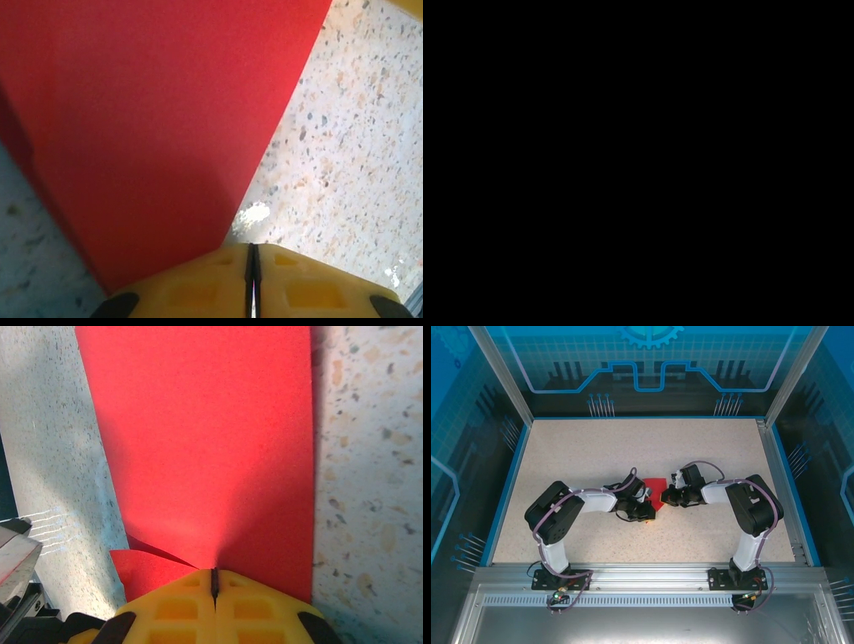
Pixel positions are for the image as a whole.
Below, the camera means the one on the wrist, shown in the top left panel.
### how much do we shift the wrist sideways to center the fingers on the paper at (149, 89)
Looks like 0.020 m left.

